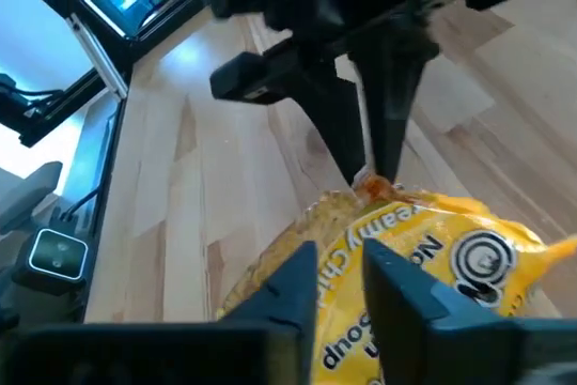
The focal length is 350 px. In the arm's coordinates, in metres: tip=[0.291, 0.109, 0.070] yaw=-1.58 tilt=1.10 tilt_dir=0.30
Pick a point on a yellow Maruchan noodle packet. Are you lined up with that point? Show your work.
Yellow Maruchan noodle packet: pixel (477, 250)
Going straight down, the gripper lands at: (417, 322)
Gap right in the picture ≈ 0.036 m
Gap up in the picture ≈ 0.014 m
Picture right, in the arm's axes = (cos(yaw), sin(yaw)) = (cos(-1.58), sin(-1.58)) = (-0.009, -1.000)
Picture up, in the arm's axes = (-sin(yaw), cos(yaw)) = (1.000, -0.009)
Move = gap right * picture right + gap up * picture up = 0.036 * (-0.009, -1.000) + 0.014 * (1.000, -0.009) = (0.014, -0.036) m
Goal = tip + move = (0.291, 0.109) + (0.014, -0.036) = (0.305, 0.073) m
Distance to move = sqrt(0.014^2 + (-0.036)^2) = 0.039 m
Lined up (within 0.02 m)? 0.039 >= 0.02, so no
